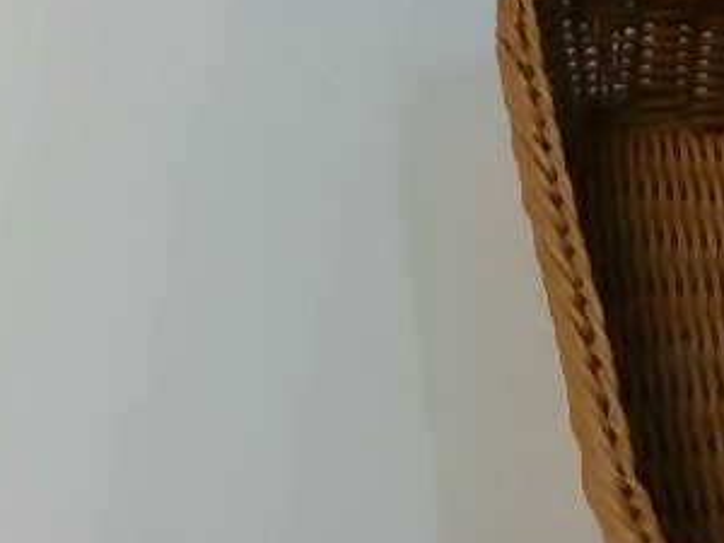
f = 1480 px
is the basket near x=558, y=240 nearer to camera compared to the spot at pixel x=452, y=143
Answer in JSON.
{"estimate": true}

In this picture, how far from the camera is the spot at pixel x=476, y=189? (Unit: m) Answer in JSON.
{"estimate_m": 0.591}

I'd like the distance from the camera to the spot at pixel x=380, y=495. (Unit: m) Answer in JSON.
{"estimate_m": 0.481}

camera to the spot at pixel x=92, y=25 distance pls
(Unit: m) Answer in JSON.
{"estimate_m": 0.634}

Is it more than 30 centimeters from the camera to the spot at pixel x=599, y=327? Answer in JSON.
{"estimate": true}

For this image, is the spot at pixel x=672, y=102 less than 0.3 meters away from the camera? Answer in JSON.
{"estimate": false}

